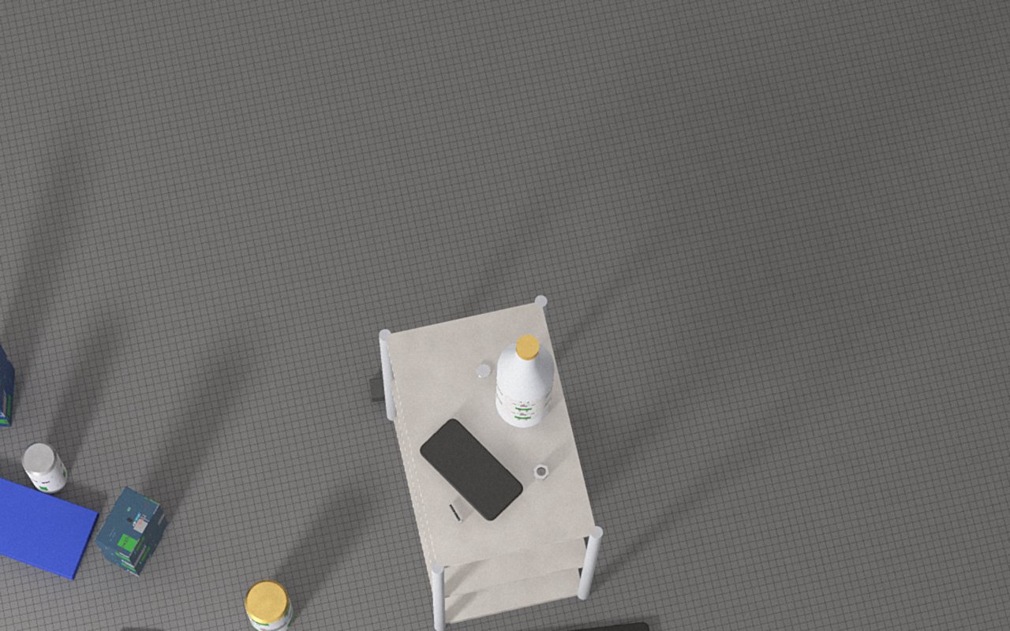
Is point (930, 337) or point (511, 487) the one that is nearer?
point (511, 487)

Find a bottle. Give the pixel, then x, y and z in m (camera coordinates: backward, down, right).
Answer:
(525, 382), at (-4.066, 0.089, 0.027)

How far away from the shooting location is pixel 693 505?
473.5cm

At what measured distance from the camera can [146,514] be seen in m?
4.56

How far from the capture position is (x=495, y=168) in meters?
4.87

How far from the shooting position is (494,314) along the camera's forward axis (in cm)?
430.9

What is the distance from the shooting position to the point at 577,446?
4.76 meters

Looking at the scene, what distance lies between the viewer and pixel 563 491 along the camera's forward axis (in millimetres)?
4244

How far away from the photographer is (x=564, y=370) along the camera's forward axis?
4789 millimetres

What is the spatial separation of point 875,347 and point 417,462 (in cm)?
90.3

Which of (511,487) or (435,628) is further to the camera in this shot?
(435,628)

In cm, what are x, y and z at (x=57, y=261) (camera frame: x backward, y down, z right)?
(-482.4, -8.5, -69.9)

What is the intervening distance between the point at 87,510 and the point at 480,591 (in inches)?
24.05

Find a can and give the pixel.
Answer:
[268,606]

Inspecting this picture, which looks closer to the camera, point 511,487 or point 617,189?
point 511,487

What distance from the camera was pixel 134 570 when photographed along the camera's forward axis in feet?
15.25

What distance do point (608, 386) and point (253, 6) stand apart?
2.758ft

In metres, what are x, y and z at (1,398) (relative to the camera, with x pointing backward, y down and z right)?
(-4.645, 0.125, -0.759)

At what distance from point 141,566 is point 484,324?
28.91 inches
